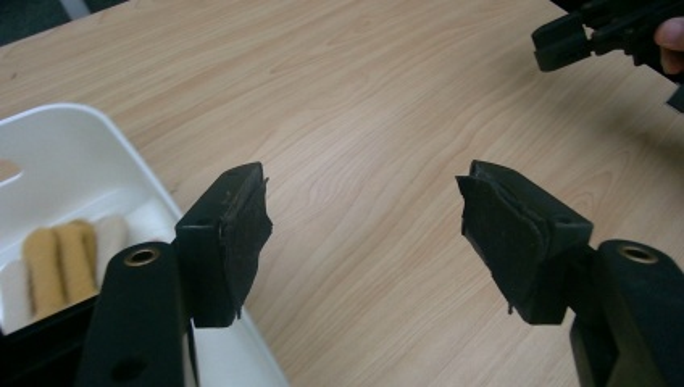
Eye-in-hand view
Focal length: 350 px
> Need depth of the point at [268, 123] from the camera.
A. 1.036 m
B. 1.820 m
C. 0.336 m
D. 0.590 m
C
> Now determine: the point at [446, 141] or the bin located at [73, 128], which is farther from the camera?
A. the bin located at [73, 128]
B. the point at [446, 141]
B
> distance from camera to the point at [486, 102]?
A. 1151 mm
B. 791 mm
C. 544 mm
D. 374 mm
D
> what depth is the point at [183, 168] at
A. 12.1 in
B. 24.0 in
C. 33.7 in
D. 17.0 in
A
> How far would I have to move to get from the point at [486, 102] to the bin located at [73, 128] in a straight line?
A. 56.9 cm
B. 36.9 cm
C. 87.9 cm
B
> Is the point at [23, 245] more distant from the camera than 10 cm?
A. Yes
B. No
A
